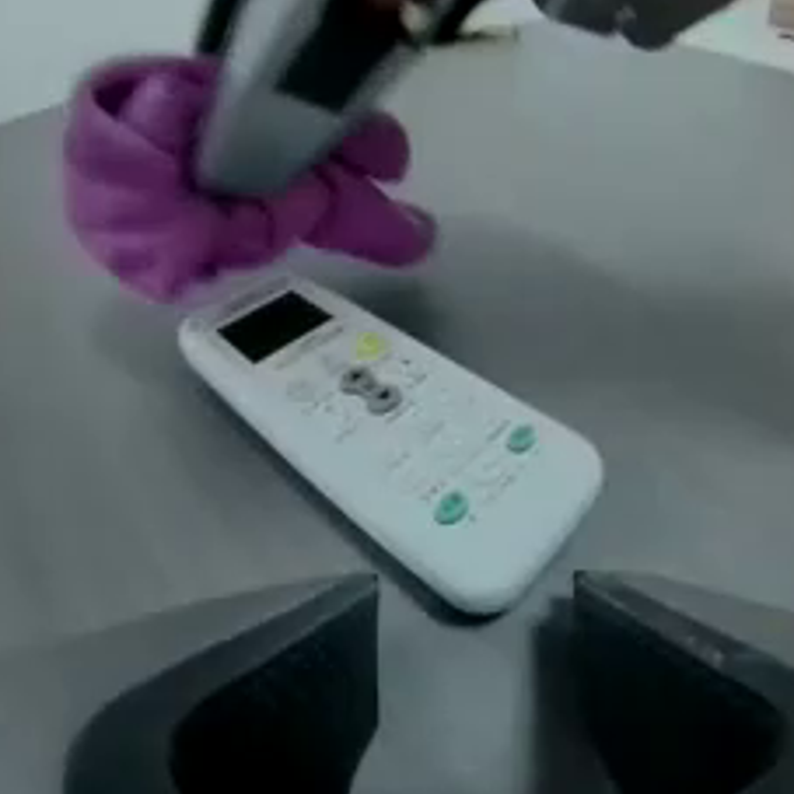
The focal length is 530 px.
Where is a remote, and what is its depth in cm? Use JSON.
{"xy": [442, 466], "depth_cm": 11.9}
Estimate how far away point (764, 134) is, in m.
0.405
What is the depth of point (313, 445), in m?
0.124
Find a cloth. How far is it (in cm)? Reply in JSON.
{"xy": [141, 218], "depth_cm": 12.3}
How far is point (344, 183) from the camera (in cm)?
16.1
